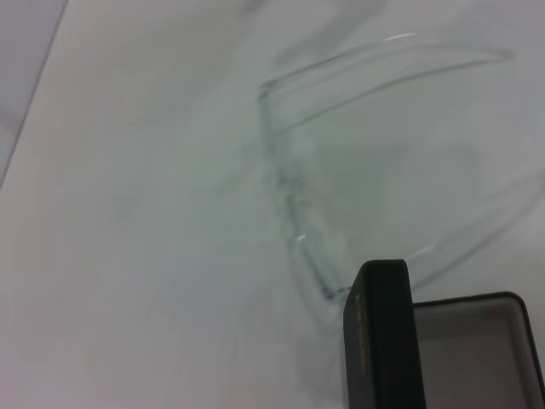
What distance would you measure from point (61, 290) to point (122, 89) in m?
0.177

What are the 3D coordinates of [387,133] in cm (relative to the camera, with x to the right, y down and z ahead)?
(8.5, -5.3, 37.1)

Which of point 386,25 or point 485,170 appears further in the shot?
point 386,25

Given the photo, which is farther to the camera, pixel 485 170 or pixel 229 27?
pixel 229 27

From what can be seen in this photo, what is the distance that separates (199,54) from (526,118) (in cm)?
25.5

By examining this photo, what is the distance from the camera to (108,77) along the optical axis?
470mm

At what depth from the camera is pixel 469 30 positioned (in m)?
0.381

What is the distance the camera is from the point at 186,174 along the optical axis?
0.397 m

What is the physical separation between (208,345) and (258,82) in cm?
20.3

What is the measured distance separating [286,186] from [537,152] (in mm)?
166

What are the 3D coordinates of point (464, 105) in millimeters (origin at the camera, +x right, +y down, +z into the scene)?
(137, -71, 362)

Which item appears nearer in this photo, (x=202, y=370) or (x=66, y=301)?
(x=202, y=370)

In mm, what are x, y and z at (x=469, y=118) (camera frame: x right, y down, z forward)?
(138, -60, 358)

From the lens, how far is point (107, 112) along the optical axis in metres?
0.454

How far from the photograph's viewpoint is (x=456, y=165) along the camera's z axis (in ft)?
1.145

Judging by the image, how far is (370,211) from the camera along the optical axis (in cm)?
35.5

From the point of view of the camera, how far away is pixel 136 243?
0.398 meters

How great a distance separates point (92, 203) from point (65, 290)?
0.072 m

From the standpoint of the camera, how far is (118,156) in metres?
0.428

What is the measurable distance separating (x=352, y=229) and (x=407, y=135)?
0.256ft

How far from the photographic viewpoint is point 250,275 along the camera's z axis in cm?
36.4
